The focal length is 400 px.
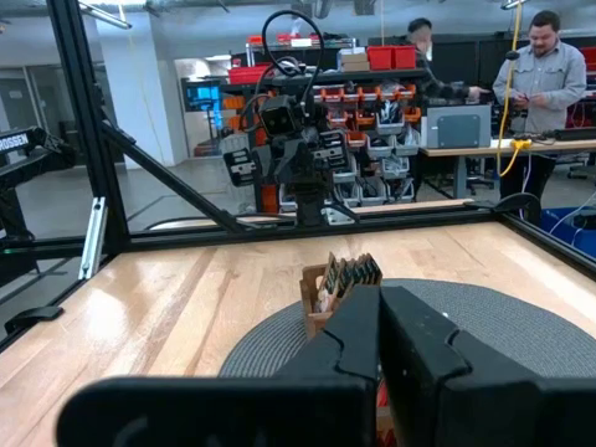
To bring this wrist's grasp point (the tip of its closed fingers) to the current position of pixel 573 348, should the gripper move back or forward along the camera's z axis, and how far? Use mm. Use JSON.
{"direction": "forward", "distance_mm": 259}

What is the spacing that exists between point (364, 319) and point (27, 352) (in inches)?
20.62

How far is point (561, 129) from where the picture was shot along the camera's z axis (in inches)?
87.85

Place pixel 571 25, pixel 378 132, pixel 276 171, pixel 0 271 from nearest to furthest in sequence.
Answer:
1. pixel 276 171
2. pixel 378 132
3. pixel 0 271
4. pixel 571 25

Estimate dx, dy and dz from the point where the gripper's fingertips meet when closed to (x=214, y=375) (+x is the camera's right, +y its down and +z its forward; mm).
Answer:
(-101, 128, 291)

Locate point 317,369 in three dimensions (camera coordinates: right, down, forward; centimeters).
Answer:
(0.3, 2.2, 6.1)

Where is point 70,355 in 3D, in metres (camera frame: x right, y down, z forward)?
(-0.247, 0.144, 0.461)

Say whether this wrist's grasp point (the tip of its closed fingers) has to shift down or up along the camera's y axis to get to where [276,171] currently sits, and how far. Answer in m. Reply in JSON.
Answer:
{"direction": "up", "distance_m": 0.087}

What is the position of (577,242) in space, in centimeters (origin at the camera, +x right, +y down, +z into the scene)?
(164.2, 11.3, 221.1)

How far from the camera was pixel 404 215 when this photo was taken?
2.599 ft

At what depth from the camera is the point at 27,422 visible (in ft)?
1.205

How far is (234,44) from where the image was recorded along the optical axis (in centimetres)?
457.7

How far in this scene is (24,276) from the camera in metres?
3.130

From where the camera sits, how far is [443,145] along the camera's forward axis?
86.60 inches

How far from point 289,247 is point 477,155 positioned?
177.8 centimetres

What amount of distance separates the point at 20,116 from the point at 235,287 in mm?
4946

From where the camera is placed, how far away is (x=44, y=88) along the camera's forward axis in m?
4.491

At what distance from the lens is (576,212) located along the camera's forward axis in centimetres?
233.9

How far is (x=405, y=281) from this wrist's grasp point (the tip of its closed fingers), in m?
0.457

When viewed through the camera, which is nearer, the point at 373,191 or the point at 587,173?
the point at 373,191

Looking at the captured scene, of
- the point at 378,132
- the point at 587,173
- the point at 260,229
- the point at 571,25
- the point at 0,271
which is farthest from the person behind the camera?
the point at 571,25

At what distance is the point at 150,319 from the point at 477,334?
0.387 meters

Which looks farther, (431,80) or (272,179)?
(431,80)

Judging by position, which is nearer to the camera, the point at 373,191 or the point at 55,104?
the point at 373,191

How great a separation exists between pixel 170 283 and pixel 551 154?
2.240m

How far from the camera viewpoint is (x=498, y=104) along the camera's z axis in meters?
2.294

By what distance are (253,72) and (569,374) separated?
2.246m
